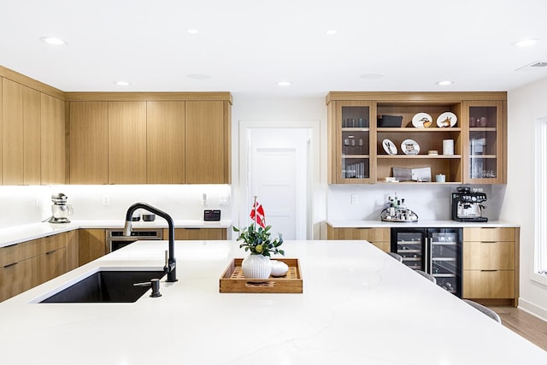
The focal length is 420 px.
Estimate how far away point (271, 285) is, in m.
1.76
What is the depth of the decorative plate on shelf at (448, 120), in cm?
501.2
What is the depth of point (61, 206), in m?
4.78
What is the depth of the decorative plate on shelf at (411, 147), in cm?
506.2
